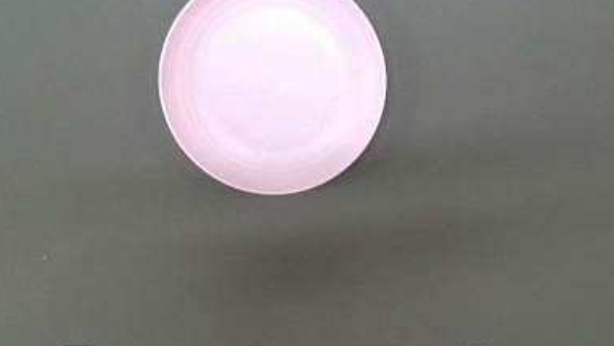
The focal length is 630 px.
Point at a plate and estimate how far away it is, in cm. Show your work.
Pixel: (272, 60)
Opposite edges: (159, 80), (386, 80)
Apparent size = 386 - 159 = 227 px
Physical size ≈ 19.6 cm
Depth = focal length · physical size / apparent size = 630 · 19.6 / 227 = 54.4 cm
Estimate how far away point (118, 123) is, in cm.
57.5
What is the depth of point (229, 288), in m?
0.596
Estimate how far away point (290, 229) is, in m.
0.585
